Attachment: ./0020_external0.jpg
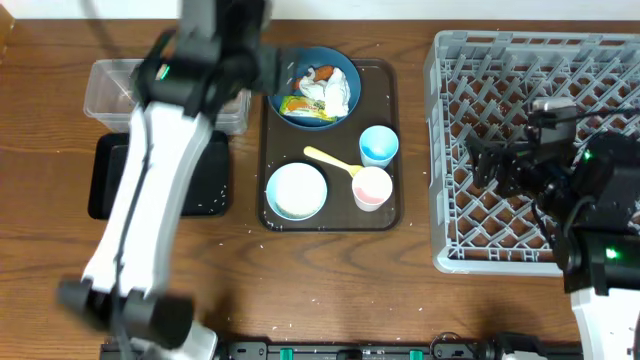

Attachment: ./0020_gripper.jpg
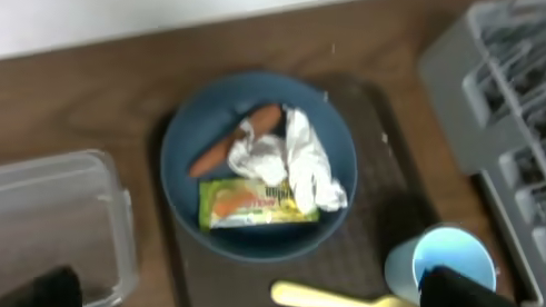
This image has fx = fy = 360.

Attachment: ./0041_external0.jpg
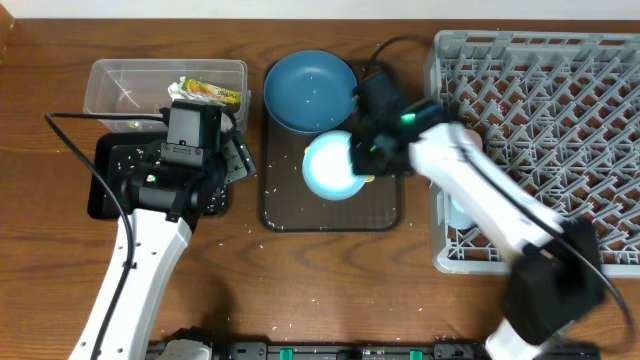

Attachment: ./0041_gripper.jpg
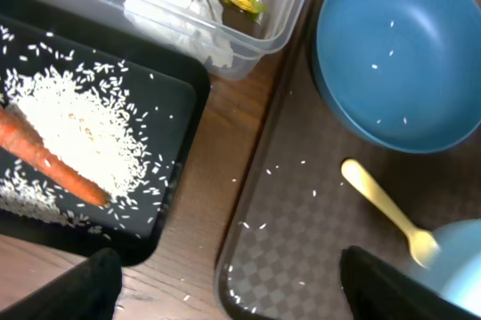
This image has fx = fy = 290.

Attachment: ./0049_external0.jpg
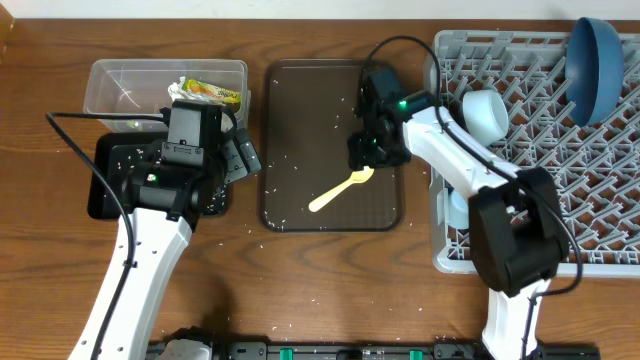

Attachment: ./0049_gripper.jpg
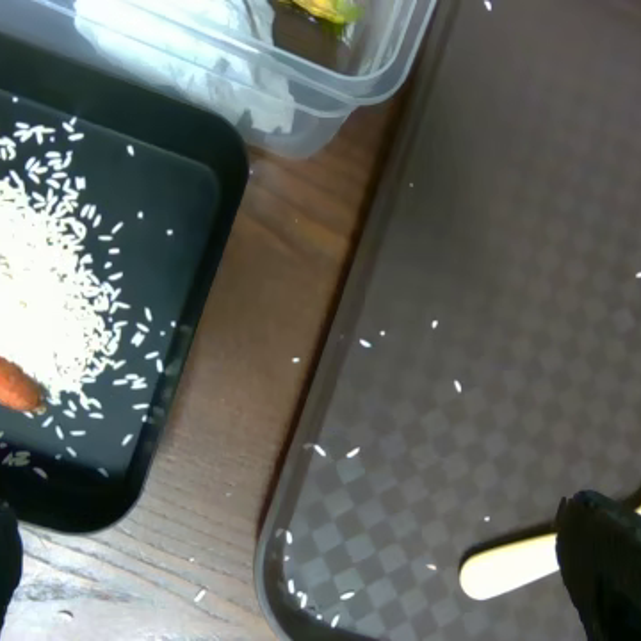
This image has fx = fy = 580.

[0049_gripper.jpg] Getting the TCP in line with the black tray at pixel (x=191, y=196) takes 4.6 centimeters left and 0.1 centimeters up.
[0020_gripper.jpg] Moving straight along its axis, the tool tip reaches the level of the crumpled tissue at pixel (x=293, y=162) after 25.6 centimeters.
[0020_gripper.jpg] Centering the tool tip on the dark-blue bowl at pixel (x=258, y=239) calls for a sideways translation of 1.0 centimeters right.
